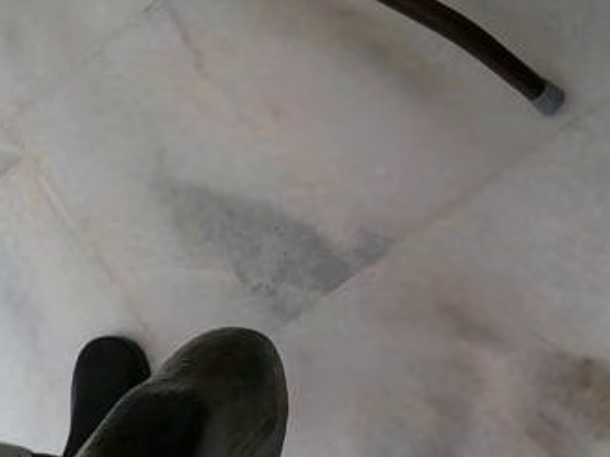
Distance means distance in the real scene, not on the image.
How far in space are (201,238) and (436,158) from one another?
0.734 ft

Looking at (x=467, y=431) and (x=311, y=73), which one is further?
(x=311, y=73)

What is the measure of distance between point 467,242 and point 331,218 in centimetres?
12.3

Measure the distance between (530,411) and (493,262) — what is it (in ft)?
0.439

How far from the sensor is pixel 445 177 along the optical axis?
0.670 meters

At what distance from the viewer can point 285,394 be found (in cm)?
10.3

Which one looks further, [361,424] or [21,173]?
[21,173]

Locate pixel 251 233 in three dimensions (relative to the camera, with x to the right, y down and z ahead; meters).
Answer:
(-0.046, 0.006, 0.693)

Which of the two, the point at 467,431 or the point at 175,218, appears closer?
the point at 467,431

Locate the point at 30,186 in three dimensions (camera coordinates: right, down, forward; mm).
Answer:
(-251, -36, 741)

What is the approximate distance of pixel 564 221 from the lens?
0.644 meters

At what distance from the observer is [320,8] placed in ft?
2.361

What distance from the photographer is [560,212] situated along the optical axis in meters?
0.646

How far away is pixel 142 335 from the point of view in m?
0.694

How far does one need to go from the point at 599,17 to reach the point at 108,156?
0.467 metres

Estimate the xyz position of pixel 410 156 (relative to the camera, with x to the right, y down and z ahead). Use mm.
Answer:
(95, -63, 679)

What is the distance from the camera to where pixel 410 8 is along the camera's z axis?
0.588m

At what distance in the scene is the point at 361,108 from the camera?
2.281 ft

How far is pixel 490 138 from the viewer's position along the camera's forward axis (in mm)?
669

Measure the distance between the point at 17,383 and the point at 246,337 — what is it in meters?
0.672

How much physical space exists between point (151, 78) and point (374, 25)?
0.213 m
